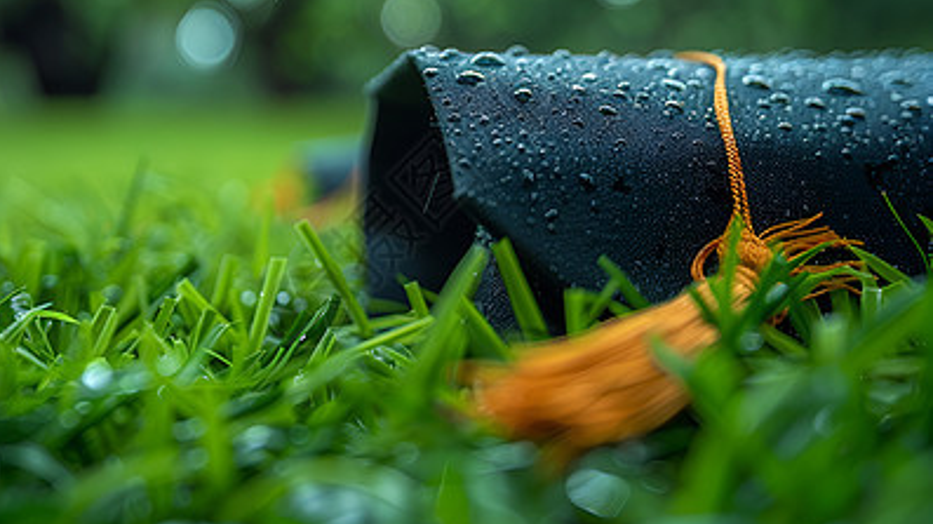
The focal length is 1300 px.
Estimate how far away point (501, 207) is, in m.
0.341
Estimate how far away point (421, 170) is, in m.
0.426
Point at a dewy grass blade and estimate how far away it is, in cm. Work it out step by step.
Position in the image: (445, 327)
Endpoints: (417, 407), (478, 247)
Apparent span = √((478 − 417)² + (407 − 247)²) = 171 px
Physical span ≈ 3.9 cm
Distance from the camera = focal length × physical span ÷ apparent span = 1300 × 3.9 ÷ 171 = 29.6 cm
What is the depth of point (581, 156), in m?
0.357
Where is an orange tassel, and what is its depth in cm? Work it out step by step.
Position in the image: (619, 348)
Endpoints: (515, 438), (816, 217)
Apparent span = √((816 − 515)² + (438 − 217)²) = 373 px
Physical span ≈ 7.9 cm
Distance from the camera = focal length × physical span ÷ apparent span = 1300 × 7.9 ÷ 373 = 27.5 cm
